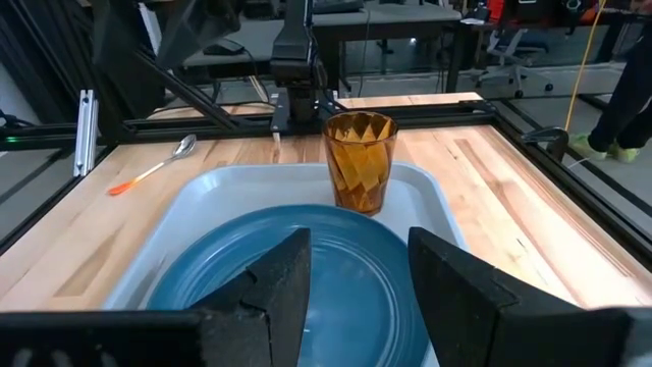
Prompt: Figure out the distance from the fingertips to the plate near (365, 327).
1) 8.1 inches 2) 16.4 inches 3) 33.2 inches 4) 4.0 inches
Response: 1)

Prompt: In the direction the gripper is pointing, how far off is the amber cup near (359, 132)?
1) 7.9 inches 2) 5.0 inches 3) 12.5 inches 4) 19.7 inches
Response: 3)

